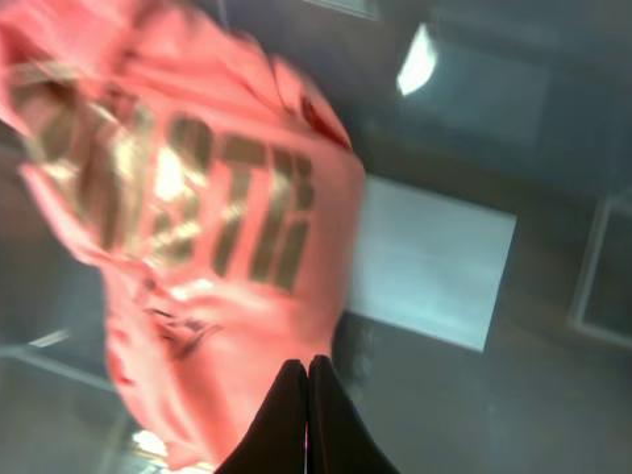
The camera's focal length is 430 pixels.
[INFO] the surface at column 407, row 167 or the pink garment located at column 192, row 225 farther away: surface at column 407, row 167
[INFO] the surface at column 428, row 215 distance from lens (mm): 226
[INFO] distance camera to the surface at column 412, row 385 (mm): 218
[INFO] depth reading for the surface at column 245, row 215 (mm): 194
[INFO] closer one (the surface at column 528, row 98, the surface at column 273, row 412): surface at column 273, row 412
[INFO] camera-to-surface at column 283, row 266 distance (mm): 194
[INFO] line length the surface at column 412, row 385 to the pink garment located at column 192, row 225 (mm): 135
